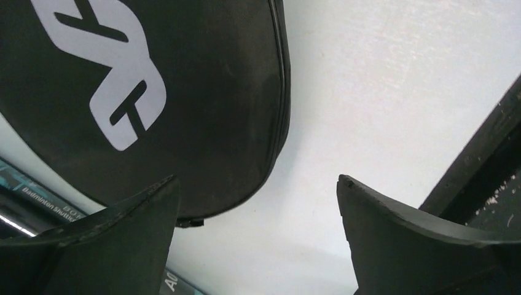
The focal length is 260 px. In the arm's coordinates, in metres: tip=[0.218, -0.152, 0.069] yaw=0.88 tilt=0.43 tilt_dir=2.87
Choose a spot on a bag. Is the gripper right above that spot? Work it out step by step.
Bag: pixel (145, 82)
Spot straight below the gripper: (269, 148)
Gap right in the image ≈ -0.081 m
Gap up in the image ≈ 0.043 m
Image right, in the arm's axes = (cos(yaw), sin(yaw)) = (cos(0.88), sin(0.88)) = (0.637, 0.771)
Image up, in the arm's axes = (-sin(yaw), cos(yaw)) = (-0.771, 0.637)
Move = gap right × image right + gap up × image up = -0.081 × (0.637, 0.771) + 0.043 × (-0.771, 0.637) = (-0.085, -0.035) m
New position = tip + move = (0.218, -0.152) + (-0.085, -0.035) = (0.133, -0.187) m
Length of the move = √((-0.085)² + (-0.035)²) = 0.092 m
Lined up (within 0.02 m)? 0.092 ≥ 0.02, so no
